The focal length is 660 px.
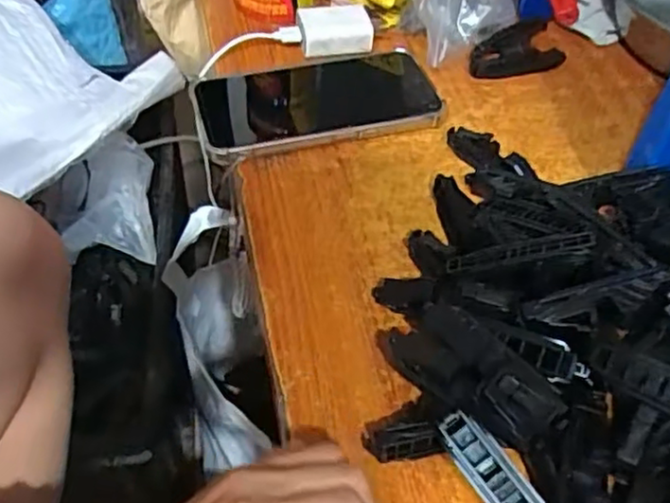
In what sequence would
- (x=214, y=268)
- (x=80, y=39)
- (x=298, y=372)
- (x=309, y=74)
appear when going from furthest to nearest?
(x=80, y=39)
(x=214, y=268)
(x=309, y=74)
(x=298, y=372)

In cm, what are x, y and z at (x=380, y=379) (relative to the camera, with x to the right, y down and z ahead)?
(2.3, 6.5, 33.4)

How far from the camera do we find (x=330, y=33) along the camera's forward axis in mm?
498

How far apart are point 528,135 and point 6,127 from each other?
0.606 metres

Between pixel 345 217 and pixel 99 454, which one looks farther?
pixel 99 454

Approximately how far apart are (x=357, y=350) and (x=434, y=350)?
0.166 feet

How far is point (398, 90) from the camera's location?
2.064 feet

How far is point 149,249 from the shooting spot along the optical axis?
78.6cm

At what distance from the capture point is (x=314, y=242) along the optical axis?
1.291ft

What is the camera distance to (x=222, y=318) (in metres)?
0.813

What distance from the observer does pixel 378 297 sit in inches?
14.35

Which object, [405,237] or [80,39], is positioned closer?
[405,237]

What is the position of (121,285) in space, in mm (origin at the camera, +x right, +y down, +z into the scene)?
(-253, 41, 784)

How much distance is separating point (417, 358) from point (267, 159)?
18.4cm

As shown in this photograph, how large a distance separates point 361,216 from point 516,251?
10.7cm

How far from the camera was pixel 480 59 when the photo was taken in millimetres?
511

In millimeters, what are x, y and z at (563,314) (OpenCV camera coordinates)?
(107, 30, 311)

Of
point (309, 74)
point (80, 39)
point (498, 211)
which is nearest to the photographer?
point (498, 211)

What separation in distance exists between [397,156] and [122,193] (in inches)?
17.57

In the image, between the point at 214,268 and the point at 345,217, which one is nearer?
the point at 345,217

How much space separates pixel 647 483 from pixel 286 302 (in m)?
0.194

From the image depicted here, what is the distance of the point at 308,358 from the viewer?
342 millimetres

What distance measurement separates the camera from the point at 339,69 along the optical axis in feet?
2.025
